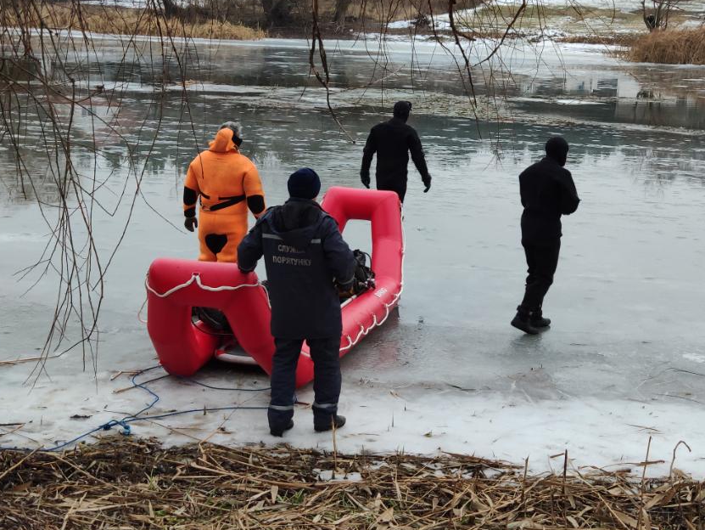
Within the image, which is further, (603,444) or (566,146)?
(566,146)

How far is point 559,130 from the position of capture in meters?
15.3

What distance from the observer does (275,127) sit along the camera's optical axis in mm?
14427

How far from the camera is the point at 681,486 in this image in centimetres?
365

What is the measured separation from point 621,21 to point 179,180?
44.7 meters

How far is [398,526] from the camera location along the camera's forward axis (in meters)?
3.31

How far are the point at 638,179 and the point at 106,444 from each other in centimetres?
884

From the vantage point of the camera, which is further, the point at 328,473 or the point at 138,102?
the point at 138,102

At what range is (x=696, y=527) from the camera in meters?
3.41

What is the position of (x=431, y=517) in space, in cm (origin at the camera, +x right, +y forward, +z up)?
(33, 341, -104)

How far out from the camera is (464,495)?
3546 millimetres

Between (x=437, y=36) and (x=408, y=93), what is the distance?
17.8m

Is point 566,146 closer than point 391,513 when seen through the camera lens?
No

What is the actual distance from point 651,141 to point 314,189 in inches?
459

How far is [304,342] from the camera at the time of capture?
5.04 meters

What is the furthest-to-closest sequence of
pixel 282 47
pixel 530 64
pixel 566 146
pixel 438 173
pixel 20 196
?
pixel 282 47, pixel 530 64, pixel 438 173, pixel 20 196, pixel 566 146

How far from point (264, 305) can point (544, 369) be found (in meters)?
1.86

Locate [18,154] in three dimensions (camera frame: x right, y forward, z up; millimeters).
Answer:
(-1043, 2574, 345)

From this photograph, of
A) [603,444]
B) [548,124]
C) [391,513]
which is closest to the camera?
[391,513]

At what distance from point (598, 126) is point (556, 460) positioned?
13.1m

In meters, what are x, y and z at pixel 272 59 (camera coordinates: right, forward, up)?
(-2.99, 30.98, 7.72)

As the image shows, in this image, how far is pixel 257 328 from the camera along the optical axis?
4.61 meters

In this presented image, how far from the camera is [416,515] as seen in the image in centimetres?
345
